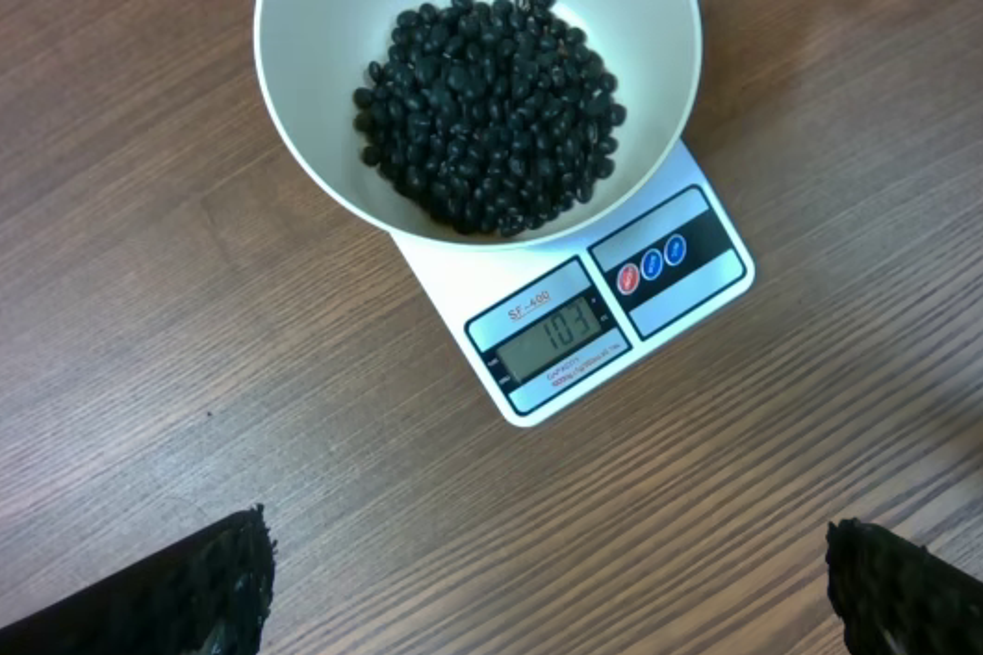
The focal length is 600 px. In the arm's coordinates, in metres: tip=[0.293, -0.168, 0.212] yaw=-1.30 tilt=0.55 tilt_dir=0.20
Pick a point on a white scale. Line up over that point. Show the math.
White scale: pixel (561, 308)
Spot straight below the gripper: (543, 438)
Offset right in the image: about 0.007 m
Offset up in the image: about 0.067 m
Image right, in the arm's axes = (cos(yaw), sin(yaw)) = (cos(-1.30), sin(-1.30)) = (0.267, -0.964)
Image up, in the arm's axes = (-sin(yaw), cos(yaw)) = (0.964, 0.267)
Move = offset right * image right + offset up * image up = 0.007 * (0.267, -0.964) + 0.067 * (0.964, 0.267) = (0.066, 0.011) m
New position = tip + move = (0.293, -0.168) + (0.066, 0.011) = (0.359, -0.157) m
Distance to move = sqrt(0.066^2 + 0.011^2) = 0.067 m
Lined up to begin with (within 0.02 m)? 0.067 >= 0.02, so no
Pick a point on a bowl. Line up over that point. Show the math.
Bowl: pixel (323, 38)
Spot straight below the gripper: (543, 438)
Offset right in the image: about -0.097 m
Offset up in the image: about 0.173 m
Image right, in the arm's axes = (cos(yaw), sin(yaw)) = (cos(-1.30), sin(-1.30)) = (0.267, -0.964)
Image up, in the arm's axes = (-sin(yaw), cos(yaw)) = (0.964, 0.267)
Move = offset right * image right + offset up * image up = -0.097 * (0.267, -0.964) + 0.173 * (0.964, 0.267) = (0.141, 0.140) m
New position = tip + move = (0.293, -0.168) + (0.141, 0.140) = (0.434, -0.028) m
Distance to move = sqrt(0.141^2 + 0.140^2) = 0.199 m
Lined up to begin with (within 0.02 m)? 0.199 >= 0.02, so no
